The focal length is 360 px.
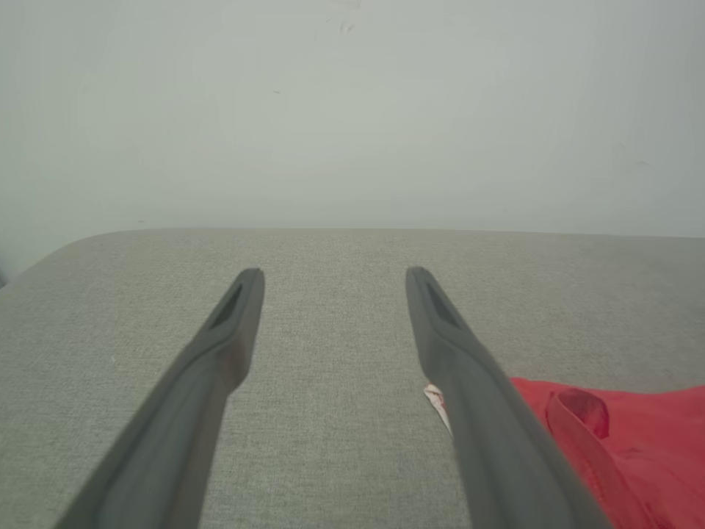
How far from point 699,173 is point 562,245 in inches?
17.27

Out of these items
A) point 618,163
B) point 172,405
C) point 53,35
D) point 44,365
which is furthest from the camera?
point 618,163

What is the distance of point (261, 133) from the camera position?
0.589m

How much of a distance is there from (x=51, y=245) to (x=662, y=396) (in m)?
0.933

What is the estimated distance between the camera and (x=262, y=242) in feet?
1.513

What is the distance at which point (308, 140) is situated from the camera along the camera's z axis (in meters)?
0.597

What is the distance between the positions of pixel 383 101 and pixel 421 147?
0.100 m

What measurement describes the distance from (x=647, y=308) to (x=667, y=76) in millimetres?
469

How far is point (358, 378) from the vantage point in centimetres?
26.8

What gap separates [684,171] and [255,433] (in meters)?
0.837

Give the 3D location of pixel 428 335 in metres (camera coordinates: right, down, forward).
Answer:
(0.017, 0.016, 0.084)

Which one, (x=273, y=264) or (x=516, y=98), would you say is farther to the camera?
(x=516, y=98)

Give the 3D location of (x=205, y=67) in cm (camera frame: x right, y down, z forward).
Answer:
(-22.7, -30.4, 53.7)

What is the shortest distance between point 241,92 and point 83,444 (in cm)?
51.2

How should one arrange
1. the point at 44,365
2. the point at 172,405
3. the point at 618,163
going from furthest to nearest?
the point at 618,163 > the point at 44,365 > the point at 172,405

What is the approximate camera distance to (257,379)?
0.870 ft

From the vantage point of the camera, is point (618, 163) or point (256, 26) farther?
point (618, 163)

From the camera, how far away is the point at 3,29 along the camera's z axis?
50.1 cm

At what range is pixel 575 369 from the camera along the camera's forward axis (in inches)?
11.00

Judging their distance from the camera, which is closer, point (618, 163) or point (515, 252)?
point (515, 252)

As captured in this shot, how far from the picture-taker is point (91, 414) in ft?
0.781

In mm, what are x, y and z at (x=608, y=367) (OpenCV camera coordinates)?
(199, 80, 282)

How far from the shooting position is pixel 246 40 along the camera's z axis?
0.520 meters
